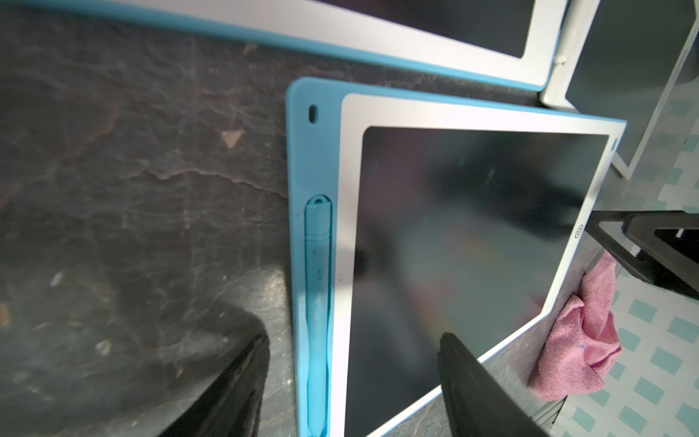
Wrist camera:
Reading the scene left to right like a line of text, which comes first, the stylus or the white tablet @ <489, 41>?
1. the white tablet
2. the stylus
2.
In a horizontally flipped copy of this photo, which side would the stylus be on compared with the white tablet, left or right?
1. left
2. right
2.
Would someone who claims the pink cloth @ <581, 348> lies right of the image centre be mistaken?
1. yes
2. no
2.
